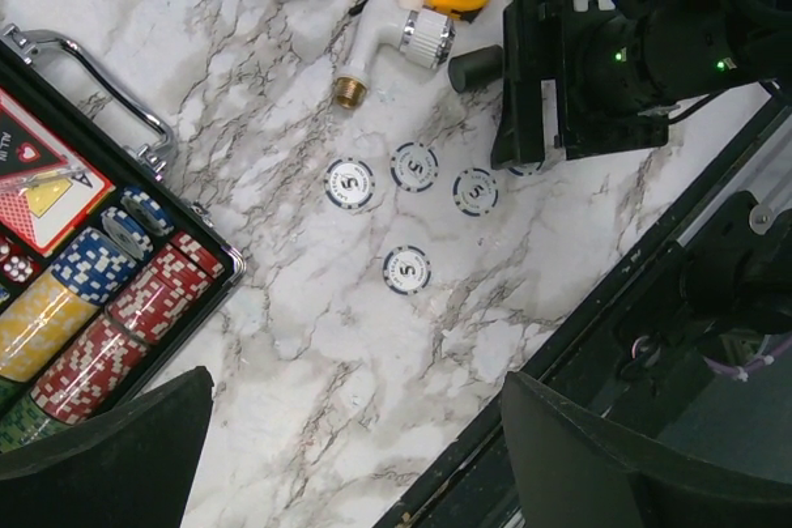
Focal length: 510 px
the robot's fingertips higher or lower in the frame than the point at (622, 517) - Higher
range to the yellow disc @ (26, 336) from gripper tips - 11 inches
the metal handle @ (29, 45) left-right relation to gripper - Left
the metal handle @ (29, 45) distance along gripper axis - 10 inches
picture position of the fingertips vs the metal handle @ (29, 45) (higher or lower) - Lower
